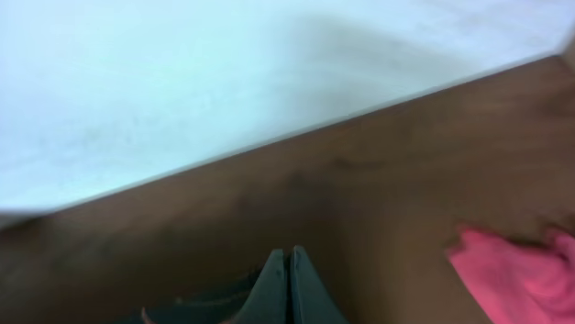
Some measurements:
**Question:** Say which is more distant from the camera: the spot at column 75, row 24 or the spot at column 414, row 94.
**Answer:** the spot at column 414, row 94

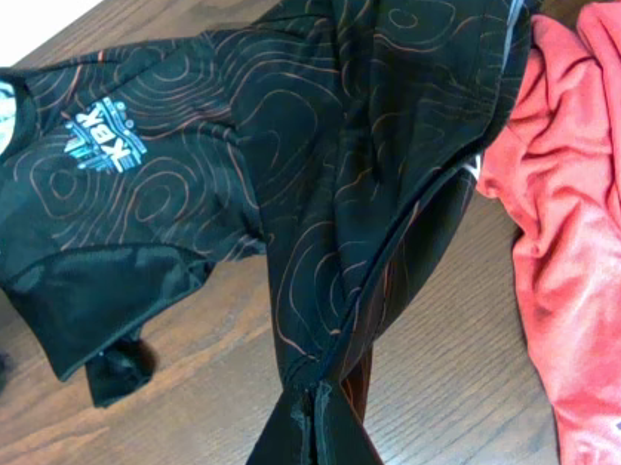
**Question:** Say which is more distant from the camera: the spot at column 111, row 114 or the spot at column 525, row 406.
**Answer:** the spot at column 111, row 114

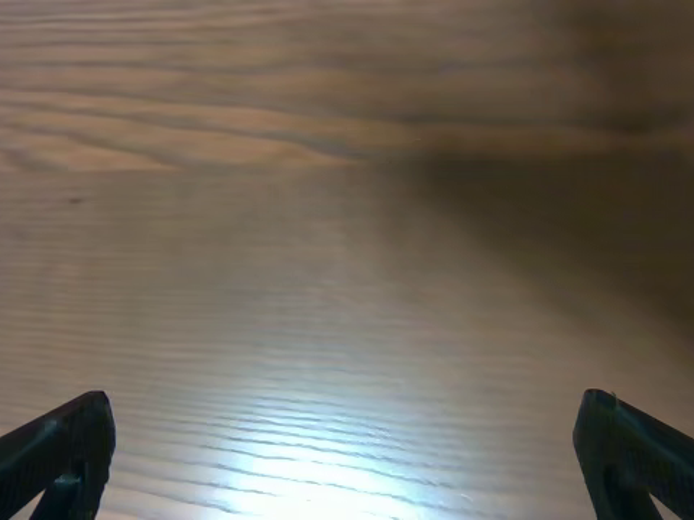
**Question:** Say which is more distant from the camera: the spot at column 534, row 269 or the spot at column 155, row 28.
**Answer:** the spot at column 155, row 28

